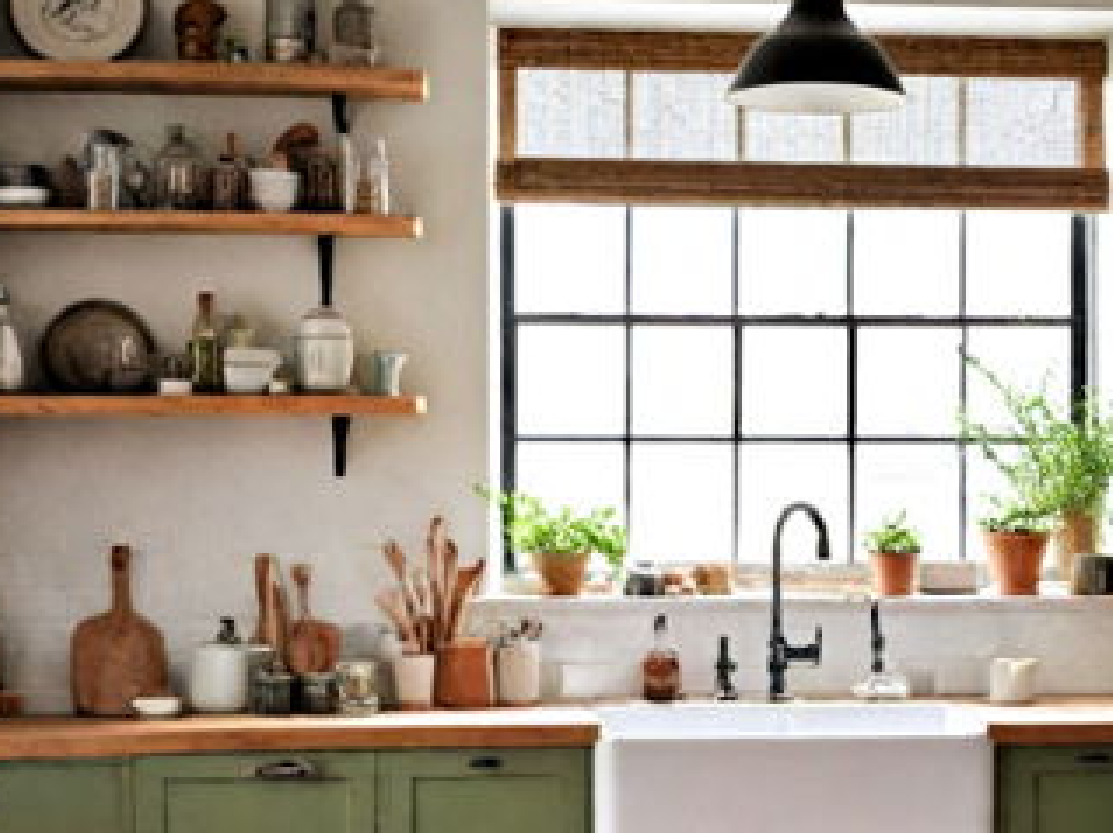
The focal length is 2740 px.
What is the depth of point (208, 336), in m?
5.961
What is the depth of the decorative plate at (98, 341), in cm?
601.6
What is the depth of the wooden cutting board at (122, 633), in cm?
603.1
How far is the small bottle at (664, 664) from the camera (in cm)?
614.1
